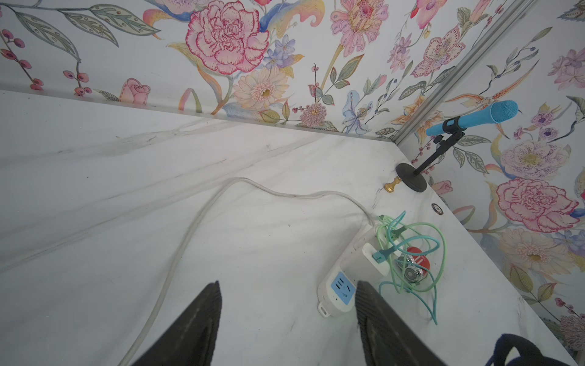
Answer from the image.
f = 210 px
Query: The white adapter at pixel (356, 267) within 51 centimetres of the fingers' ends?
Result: yes
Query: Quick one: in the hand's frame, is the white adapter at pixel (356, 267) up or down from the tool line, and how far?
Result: 16.6 centimetres down
